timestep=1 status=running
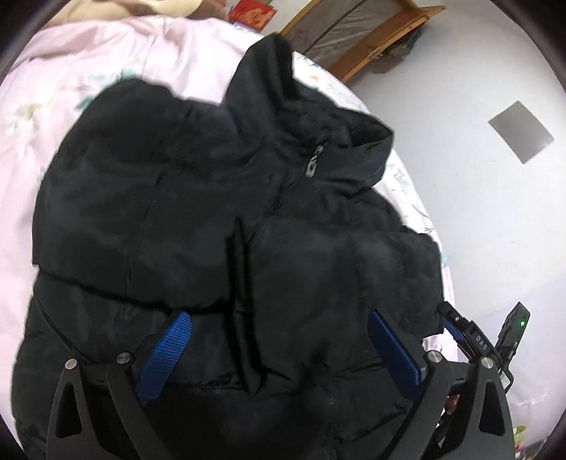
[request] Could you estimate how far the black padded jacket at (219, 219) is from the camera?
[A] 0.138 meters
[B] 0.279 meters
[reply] [A] 0.138 meters
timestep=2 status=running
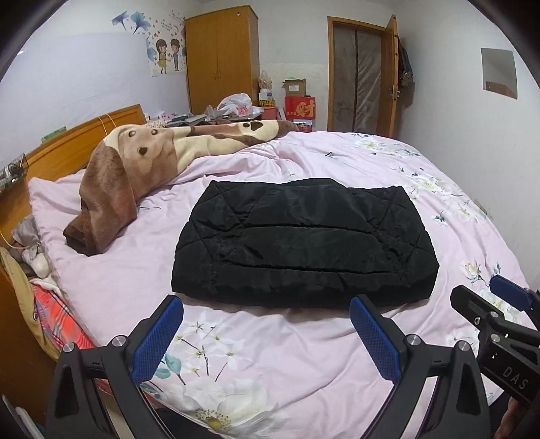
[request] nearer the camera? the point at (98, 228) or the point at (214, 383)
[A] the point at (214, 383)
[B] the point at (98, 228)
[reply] [A] the point at (214, 383)
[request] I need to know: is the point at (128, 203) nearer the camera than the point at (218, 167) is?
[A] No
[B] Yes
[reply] [B] Yes
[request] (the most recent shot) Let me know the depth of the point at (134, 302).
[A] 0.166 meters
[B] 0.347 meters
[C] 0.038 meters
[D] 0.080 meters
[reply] [B] 0.347 meters
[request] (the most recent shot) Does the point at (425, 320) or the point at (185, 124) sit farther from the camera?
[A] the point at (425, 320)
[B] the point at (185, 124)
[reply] [B] the point at (185, 124)
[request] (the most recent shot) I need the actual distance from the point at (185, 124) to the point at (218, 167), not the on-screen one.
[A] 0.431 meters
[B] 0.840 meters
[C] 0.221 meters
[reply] [B] 0.840 meters
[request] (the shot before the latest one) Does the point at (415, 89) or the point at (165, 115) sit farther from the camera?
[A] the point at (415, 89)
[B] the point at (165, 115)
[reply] [A] the point at (415, 89)
